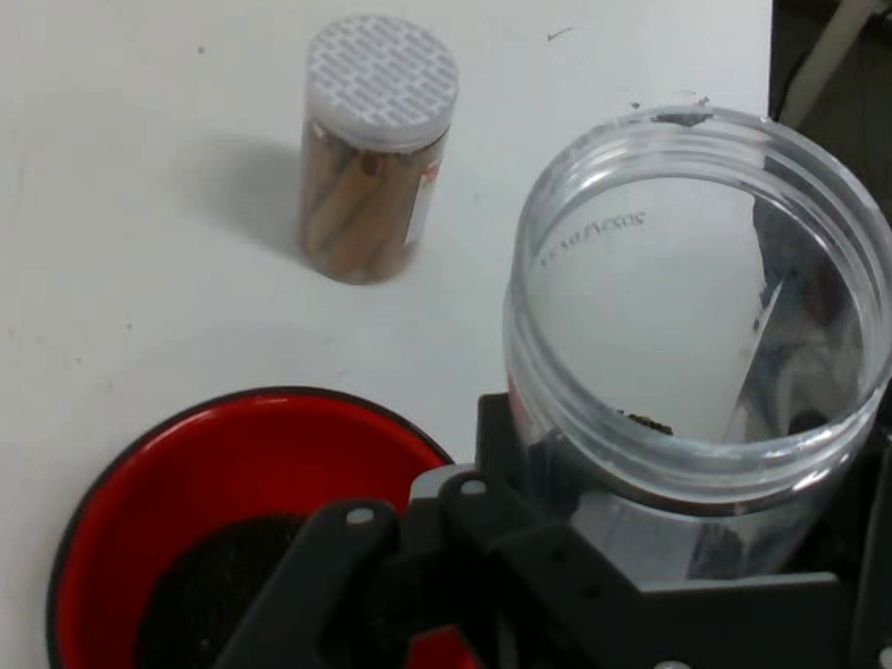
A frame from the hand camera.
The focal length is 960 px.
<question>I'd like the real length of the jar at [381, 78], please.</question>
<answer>129 mm</answer>
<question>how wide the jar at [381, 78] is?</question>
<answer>60 mm</answer>
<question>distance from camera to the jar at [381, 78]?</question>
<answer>395 mm</answer>
